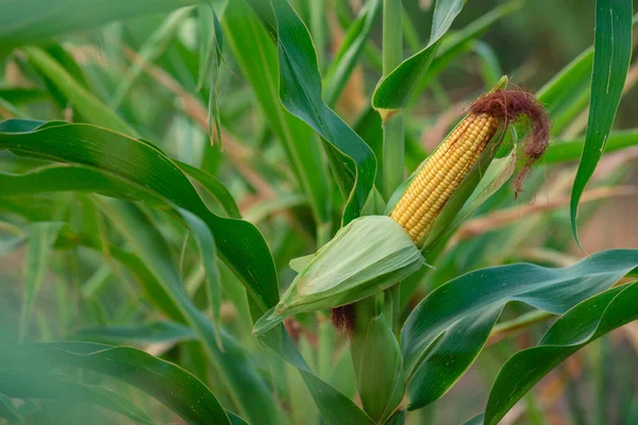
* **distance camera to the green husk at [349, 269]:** 952 mm
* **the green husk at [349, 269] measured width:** 63 mm
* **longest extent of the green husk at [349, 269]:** 170 mm
